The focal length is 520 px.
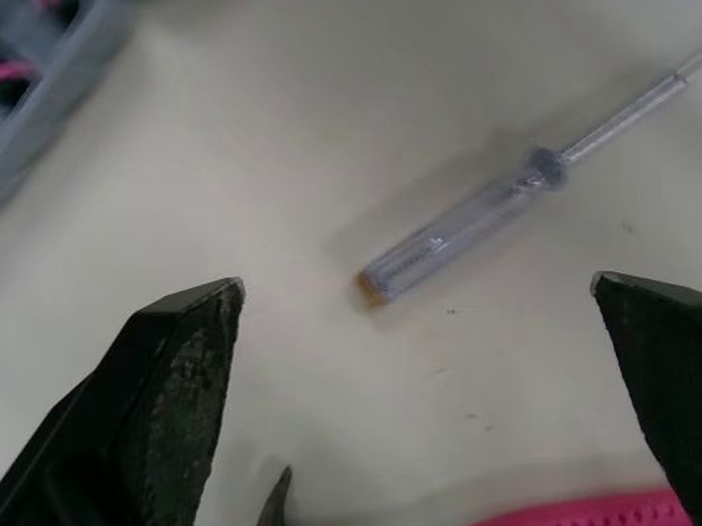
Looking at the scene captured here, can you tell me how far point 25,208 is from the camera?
17.0cm

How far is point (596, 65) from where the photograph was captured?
0.13 metres

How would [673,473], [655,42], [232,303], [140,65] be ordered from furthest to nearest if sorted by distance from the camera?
[140,65], [655,42], [232,303], [673,473]

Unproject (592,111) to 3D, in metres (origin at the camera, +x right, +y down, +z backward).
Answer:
(0.064, -0.040, -0.133)

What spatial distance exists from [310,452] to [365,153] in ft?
0.31

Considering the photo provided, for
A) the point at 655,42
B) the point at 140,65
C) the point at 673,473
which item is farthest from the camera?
the point at 140,65

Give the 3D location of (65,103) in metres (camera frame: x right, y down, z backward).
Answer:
(-0.087, -0.049, -0.159)

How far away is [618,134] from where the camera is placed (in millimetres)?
133

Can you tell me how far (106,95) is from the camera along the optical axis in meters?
0.16

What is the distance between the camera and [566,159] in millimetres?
136

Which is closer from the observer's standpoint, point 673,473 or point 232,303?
point 673,473

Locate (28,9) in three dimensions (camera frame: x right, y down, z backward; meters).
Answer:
(-0.091, -0.071, -0.146)

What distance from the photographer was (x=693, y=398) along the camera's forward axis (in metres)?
0.07

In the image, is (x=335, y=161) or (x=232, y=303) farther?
(x=335, y=161)

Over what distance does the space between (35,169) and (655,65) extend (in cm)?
18.4

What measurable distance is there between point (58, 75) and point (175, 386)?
0.408ft

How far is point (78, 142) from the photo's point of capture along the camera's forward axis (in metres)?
0.16

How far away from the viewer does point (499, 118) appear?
0.455 ft

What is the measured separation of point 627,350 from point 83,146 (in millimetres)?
158

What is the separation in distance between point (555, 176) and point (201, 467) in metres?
0.11

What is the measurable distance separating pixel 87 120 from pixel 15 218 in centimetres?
4.3

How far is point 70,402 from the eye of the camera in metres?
0.06

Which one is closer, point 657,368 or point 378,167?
point 657,368
